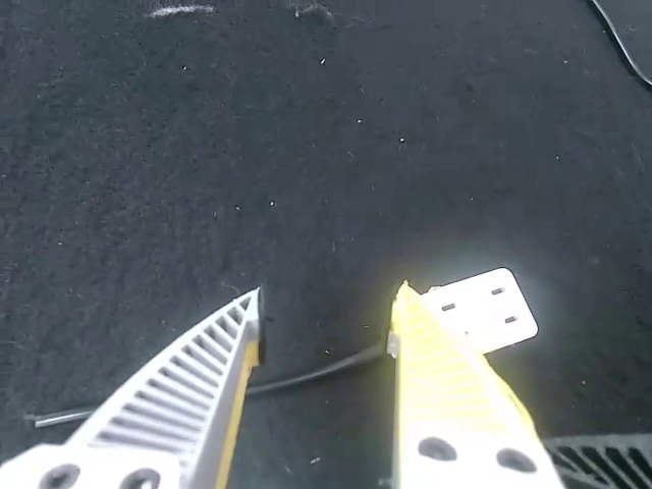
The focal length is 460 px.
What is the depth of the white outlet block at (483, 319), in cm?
17.8
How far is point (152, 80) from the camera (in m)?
0.231
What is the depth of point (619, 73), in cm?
27.4
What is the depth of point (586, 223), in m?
0.226
